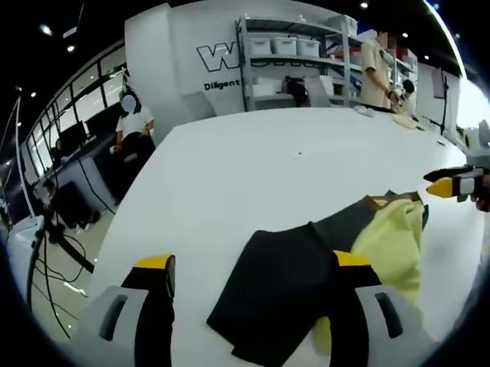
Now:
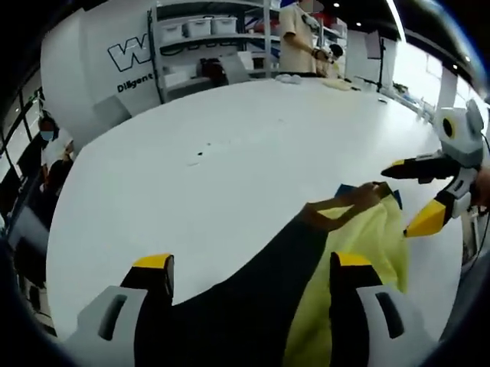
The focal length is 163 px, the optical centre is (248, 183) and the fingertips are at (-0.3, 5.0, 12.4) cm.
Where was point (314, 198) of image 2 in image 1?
[371, 193]
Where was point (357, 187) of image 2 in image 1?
[398, 194]
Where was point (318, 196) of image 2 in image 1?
[373, 193]
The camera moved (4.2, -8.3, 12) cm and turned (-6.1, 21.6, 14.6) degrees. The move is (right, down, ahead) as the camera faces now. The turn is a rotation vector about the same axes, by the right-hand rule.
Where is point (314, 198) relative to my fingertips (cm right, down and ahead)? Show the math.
Match in image 1: (371, 193)
Lens distortion: too large to triangulate
Depth ≈ 20.9 cm
Right of the camera ≈ 8.9 cm
Down from the camera ≈ 2.1 cm
Offset = (right, down, depth) − fingertips = (8.9, 2.1, 20.9) − (-0.3, 5.0, 12.4) = (9.2, -2.9, 8.5) cm
Is that point where the fingertips would close? no
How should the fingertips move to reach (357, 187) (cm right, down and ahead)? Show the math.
Match in image 1: (398, 194)
Lens distortion: too large to triangulate
Depth ≈ 19.8 cm
Right of the camera ≈ 15.6 cm
Down from the camera ≈ 0.6 cm
Offset = (right, down, depth) − fingertips = (15.6, 0.6, 19.8) − (-0.3, 5.0, 12.4) = (15.9, -4.4, 7.4) cm
Is that point where the fingertips would close? no
